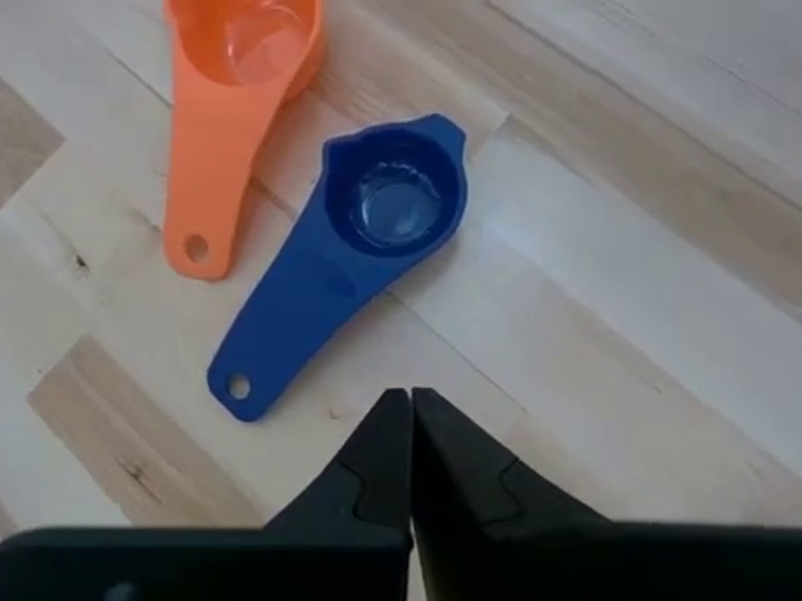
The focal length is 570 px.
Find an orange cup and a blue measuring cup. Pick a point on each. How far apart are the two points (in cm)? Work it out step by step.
Orange cup: at (248, 42), depth ≈ 22.5 cm
Blue measuring cup: at (385, 208), depth ≈ 22.3 cm
Difference in the image plane ≈ 8.6 cm
Depth difference = 22.5 - 22.3 = 0.2 cm
Straight-line distance = sqrt(difference in the image plane^2 + depth difference^2) = sqrt(8.6^2 + 0.2^2) = 8.6 cm
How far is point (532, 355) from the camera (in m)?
0.208
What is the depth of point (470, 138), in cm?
22.7
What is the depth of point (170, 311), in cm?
23.2
